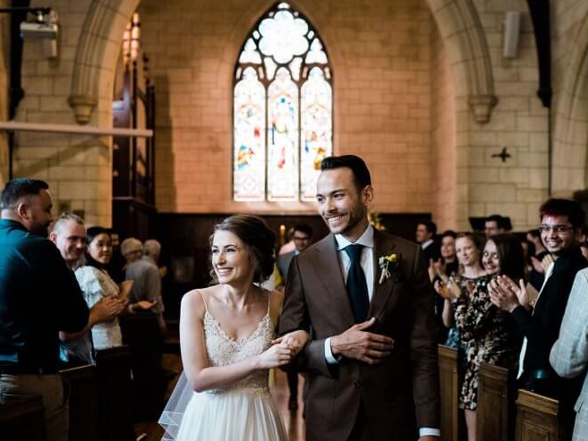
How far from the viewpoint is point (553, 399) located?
9.59 ft

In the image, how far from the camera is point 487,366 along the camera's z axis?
12.7ft

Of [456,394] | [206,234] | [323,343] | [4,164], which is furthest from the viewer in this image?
[206,234]

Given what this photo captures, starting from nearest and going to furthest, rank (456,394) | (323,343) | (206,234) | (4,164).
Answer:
1. (323,343)
2. (456,394)
3. (4,164)
4. (206,234)

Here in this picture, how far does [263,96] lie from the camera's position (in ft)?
50.6

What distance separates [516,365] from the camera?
13.8 ft

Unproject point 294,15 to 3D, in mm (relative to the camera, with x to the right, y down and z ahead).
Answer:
(17, -3654, 15411)

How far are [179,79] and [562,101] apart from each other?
23.7 ft

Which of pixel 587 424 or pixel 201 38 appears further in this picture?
pixel 201 38

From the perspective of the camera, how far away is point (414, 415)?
95.4 inches

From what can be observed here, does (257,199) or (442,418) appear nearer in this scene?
(442,418)

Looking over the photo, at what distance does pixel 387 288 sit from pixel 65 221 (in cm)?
230

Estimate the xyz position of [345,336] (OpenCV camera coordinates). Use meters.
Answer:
(0.14, 0.31, 2.29)

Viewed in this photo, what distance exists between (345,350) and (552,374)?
115cm

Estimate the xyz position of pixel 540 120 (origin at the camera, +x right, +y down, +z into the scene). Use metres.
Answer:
(2.99, -1.22, 10.46)

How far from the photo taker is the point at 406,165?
15.0m

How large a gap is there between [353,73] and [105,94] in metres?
5.87

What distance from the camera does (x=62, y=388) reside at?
345 cm

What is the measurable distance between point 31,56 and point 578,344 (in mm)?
9007

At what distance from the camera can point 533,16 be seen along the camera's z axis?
10.4 m

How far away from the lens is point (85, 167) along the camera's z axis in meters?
10.3

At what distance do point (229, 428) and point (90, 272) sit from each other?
254cm

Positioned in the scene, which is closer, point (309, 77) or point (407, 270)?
point (407, 270)
